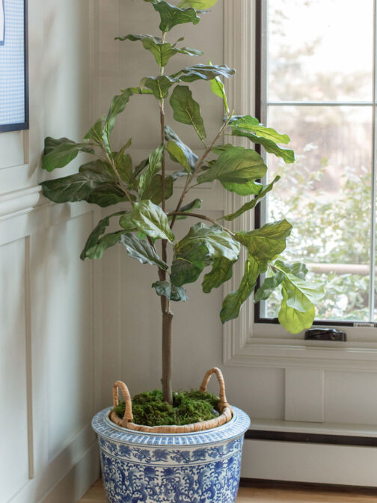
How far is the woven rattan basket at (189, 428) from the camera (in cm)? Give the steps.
Endpoints: (109, 415), (227, 398)
True span ≈ 35.4 cm
Apparent span = √((227 - 109)² + (415 - 398)²) = 119 px
Focal length ≈ 800 px
Depth = focal length × true span / apparent span = 800 × 35.4 / 119 = 238.0 cm
